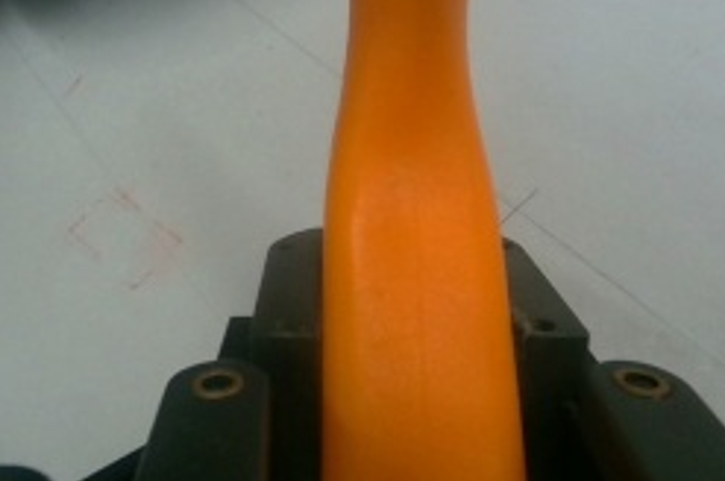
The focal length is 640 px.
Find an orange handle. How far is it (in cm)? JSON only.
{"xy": [424, 447], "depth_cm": 7.0}
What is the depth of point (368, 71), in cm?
9.3
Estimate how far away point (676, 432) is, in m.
0.06
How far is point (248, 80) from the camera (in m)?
0.26
